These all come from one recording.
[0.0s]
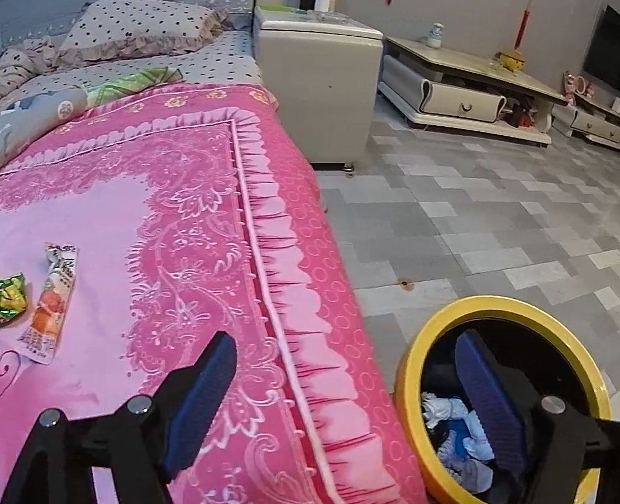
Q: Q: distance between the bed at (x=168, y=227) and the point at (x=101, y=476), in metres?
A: 0.25m.
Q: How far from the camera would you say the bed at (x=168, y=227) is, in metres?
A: 0.34m.
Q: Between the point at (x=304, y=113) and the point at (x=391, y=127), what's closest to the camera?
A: The point at (x=304, y=113).
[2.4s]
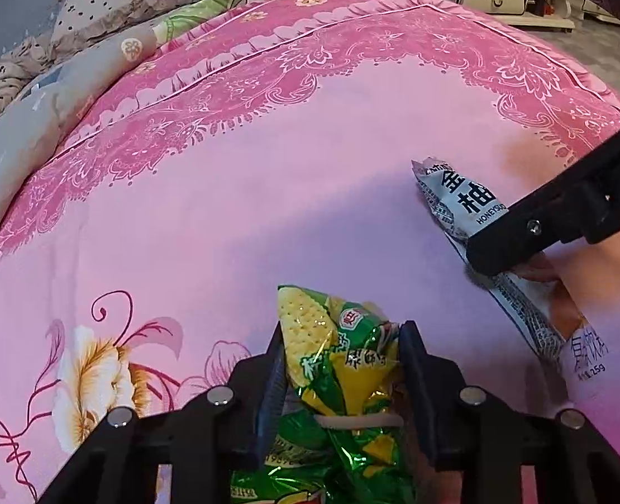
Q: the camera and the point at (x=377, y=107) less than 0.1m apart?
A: No.
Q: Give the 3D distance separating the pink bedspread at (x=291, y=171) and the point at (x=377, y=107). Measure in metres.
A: 0.08m.
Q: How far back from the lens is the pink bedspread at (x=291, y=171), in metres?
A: 0.20m.
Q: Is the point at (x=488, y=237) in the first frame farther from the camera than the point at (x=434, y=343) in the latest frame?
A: Yes.
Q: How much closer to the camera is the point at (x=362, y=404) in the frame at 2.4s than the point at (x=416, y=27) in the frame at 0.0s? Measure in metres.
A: 1.92m.
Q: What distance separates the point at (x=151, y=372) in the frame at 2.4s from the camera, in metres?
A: 0.14m.
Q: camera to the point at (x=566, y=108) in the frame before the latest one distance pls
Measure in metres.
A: 2.44m.
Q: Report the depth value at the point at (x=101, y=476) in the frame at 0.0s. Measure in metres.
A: 0.16m.
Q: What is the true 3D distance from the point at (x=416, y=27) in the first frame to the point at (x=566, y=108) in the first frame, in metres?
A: 1.80m.
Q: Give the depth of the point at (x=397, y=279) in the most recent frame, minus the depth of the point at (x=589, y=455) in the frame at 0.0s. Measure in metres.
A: 0.10m.
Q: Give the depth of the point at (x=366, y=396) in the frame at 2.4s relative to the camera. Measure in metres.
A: 0.09m.
